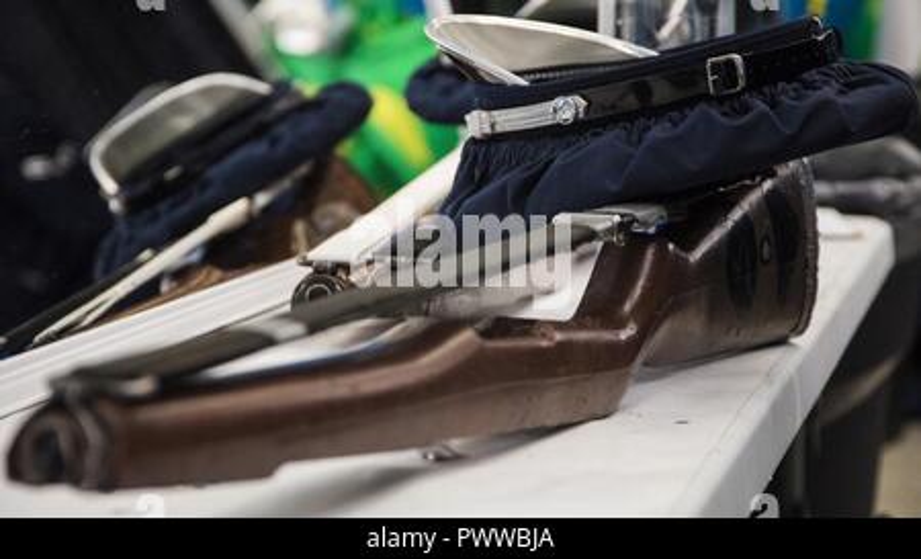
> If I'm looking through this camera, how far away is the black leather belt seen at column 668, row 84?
~40.0 in
